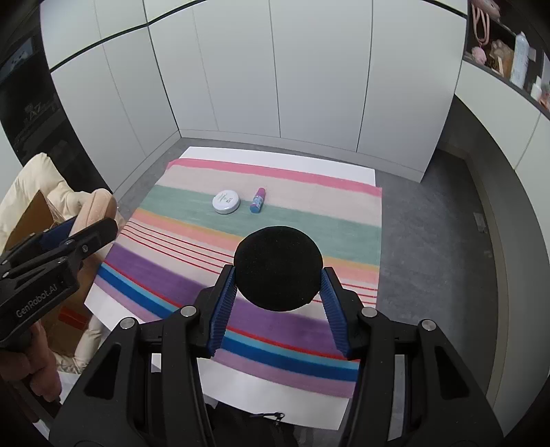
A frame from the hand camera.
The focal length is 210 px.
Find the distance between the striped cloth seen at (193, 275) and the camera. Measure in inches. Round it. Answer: about 13 inches
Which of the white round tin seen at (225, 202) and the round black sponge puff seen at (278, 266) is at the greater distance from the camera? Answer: the white round tin
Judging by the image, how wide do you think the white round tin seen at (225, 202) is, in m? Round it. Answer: about 0.06 meters
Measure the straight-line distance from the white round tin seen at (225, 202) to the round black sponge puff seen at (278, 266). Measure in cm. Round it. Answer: about 33 centimeters
